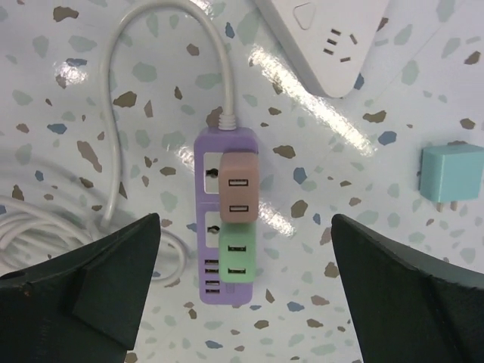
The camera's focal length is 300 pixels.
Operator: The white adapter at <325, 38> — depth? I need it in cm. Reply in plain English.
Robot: Measured from the camera, the white adapter at <325, 38> is 19.7 centimetres away.
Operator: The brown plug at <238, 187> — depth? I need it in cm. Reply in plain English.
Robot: Measured from the camera, the brown plug at <238, 187> is 19.0 centimetres away.
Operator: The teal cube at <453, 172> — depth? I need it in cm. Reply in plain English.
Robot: Measured from the camera, the teal cube at <453, 172> is 23.8 centimetres away.
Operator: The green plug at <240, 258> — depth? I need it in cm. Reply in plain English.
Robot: Measured from the camera, the green plug at <240, 258> is 20.6 centimetres away.
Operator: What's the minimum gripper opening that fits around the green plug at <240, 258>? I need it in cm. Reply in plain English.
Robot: The physical width of the green plug at <240, 258> comes out to 2.5 centimetres.
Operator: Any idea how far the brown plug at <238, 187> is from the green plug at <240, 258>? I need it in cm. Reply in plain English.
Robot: Taking depth into account, the brown plug at <238, 187> and the green plug at <240, 258> are 5.2 centimetres apart.
